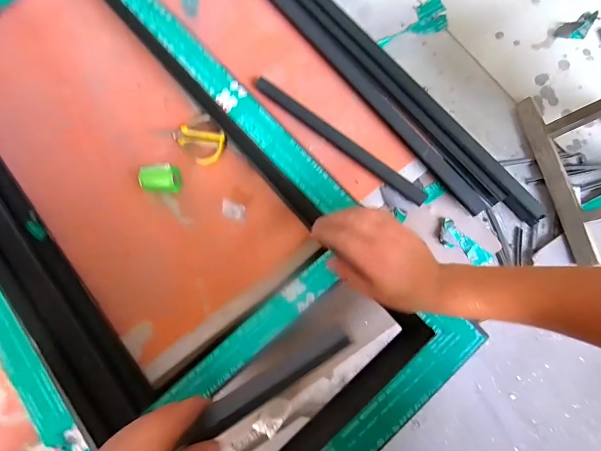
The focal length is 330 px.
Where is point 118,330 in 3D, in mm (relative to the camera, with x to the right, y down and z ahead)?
(-293, 170, 554)

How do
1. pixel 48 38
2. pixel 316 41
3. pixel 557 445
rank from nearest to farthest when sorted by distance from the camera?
pixel 557 445
pixel 316 41
pixel 48 38

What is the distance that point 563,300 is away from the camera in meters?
0.264

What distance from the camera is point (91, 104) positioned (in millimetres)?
690

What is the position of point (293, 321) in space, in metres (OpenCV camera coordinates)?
(-0.009, 0.140, 0.487)

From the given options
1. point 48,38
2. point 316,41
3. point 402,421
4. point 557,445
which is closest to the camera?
point 402,421

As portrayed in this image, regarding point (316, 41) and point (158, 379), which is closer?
point (158, 379)

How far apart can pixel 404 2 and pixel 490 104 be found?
0.299 metres

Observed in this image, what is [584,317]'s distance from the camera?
10.03 inches

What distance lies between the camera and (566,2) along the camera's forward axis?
67.0 cm

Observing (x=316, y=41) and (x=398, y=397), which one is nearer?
(x=398, y=397)

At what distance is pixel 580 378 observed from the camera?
484mm

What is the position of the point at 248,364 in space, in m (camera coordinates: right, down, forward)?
(-0.073, 0.198, 0.476)

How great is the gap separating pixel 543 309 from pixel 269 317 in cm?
34.0

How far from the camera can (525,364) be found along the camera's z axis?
0.502m

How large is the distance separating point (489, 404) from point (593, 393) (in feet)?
0.510

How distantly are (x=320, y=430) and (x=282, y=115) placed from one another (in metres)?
0.524

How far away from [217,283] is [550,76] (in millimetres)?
756

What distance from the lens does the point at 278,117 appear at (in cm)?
62.7

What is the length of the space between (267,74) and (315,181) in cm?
32.6

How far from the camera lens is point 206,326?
0.552 metres

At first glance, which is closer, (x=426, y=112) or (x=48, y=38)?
(x=426, y=112)

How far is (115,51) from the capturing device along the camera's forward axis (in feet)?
2.376
